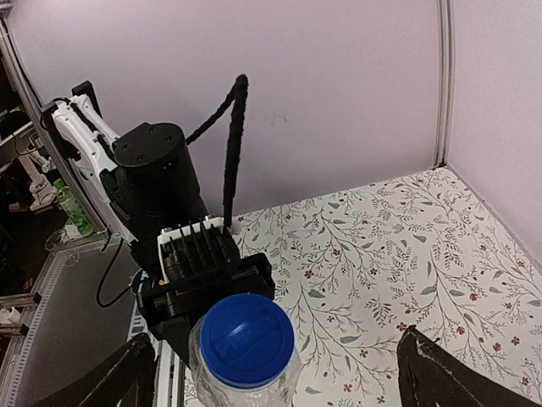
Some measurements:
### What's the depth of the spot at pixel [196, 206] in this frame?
9.2 inches

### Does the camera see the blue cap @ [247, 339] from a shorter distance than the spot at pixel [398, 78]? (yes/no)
yes

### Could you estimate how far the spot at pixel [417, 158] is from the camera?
30.1 inches

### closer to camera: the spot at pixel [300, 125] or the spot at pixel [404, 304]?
the spot at pixel [404, 304]

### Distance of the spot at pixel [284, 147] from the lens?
27.8 inches

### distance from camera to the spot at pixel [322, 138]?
27.7 inches

